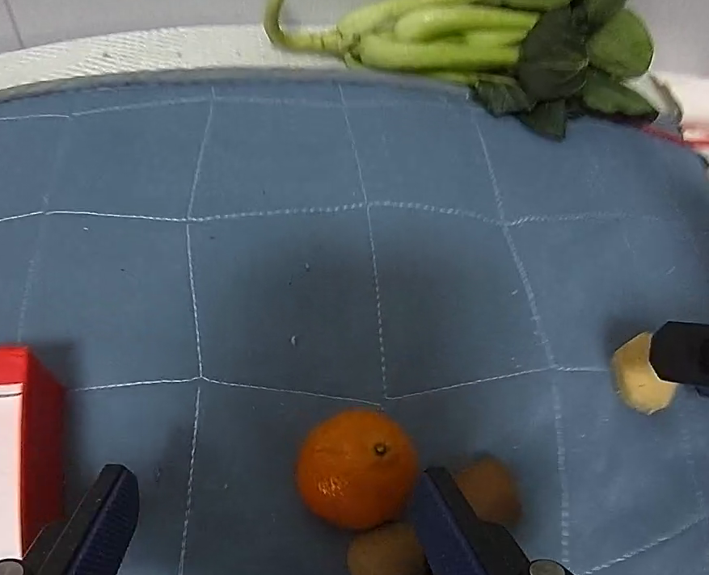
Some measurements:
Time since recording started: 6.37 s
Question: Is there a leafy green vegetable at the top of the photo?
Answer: Yes, a bunch of leafy greens with pale stems lies at the top.

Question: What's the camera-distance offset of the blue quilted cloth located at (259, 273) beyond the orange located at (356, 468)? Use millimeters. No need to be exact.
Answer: In this image, the blue quilted cloth located at (259, 273) is behind the orange located at (356, 468) by roughly 48 millimeters.

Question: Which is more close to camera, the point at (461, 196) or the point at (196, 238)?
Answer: Weighing the point at (461, 196) against the point at (196, 238) for camera distance, the nearer is the point at (196, 238).

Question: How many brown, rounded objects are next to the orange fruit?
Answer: Two

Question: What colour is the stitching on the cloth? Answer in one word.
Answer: White

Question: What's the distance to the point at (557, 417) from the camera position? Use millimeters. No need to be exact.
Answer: The point at (557, 417) is at a depth of 160 millimeters.

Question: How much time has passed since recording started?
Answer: 6.37 s

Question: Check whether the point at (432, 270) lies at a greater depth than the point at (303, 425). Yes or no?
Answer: yes

